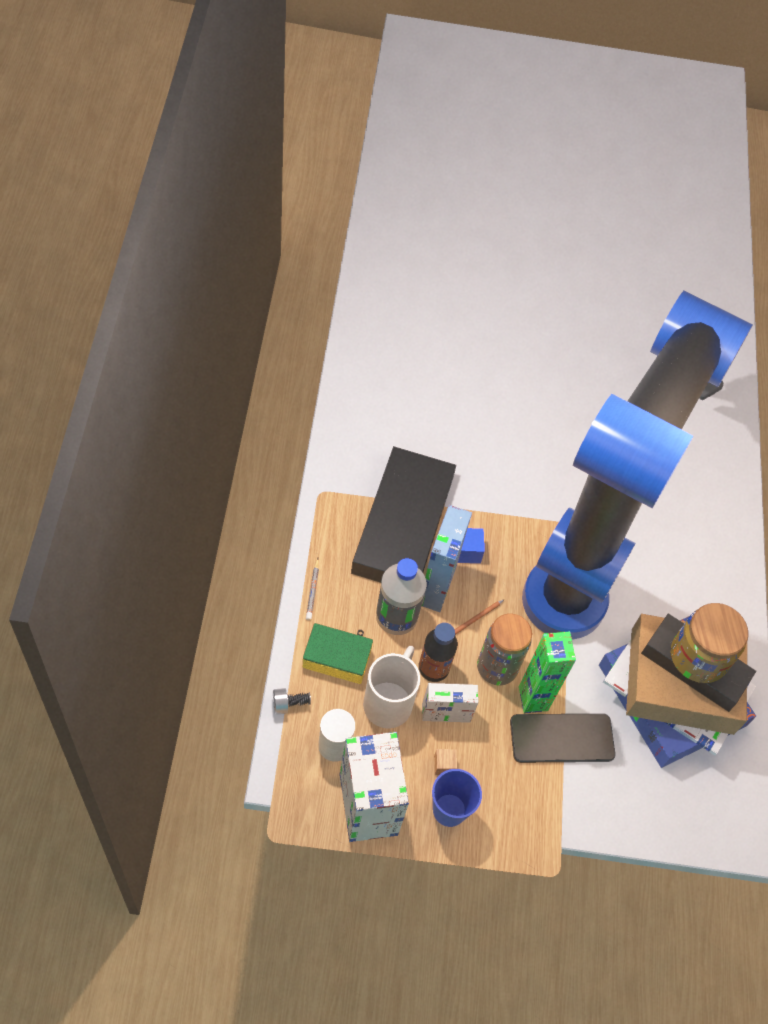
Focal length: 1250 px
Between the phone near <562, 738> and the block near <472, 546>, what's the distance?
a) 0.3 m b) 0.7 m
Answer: a)
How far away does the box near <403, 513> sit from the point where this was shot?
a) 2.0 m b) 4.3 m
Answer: a)
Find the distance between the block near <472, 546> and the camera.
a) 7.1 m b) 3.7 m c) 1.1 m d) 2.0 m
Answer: d)
